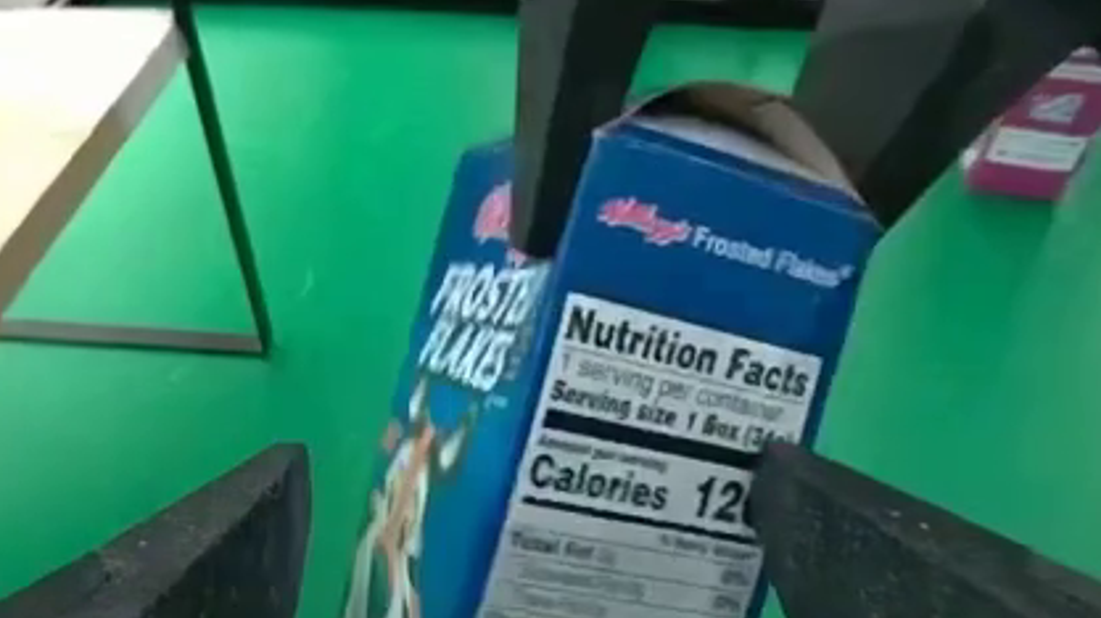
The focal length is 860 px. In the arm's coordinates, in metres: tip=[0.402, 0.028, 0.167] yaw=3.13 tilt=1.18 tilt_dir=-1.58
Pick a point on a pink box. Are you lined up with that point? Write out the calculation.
Pink box: at (1023, 159)
Going straight down, the gripper lands at: (538, 479)
Error right in the picture ≈ 0.254 m
Error up in the picture ≈ 0.282 m
Picture right, in the arm's axes = (cos(yaw), sin(yaw)) = (cos(3.13), sin(3.13)) = (-1.000, 0.012)
Picture up, in the arm's axes = (-sin(yaw), cos(yaw)) = (-0.012, -1.000)
Move = error right · picture right + error up · picture up = 0.254 · (-1.000, 0.012) + 0.282 · (-0.012, -1.000) = (-0.257, -0.279) m
Goal = tip + move = (0.402, 0.028) + (-0.257, -0.279) = (0.145, -0.251) m
Length of the move = √((-0.257)² + (-0.279)²) = 0.379 m
Lined up (within 0.02 m)? 0.379 ≥ 0.02, so no
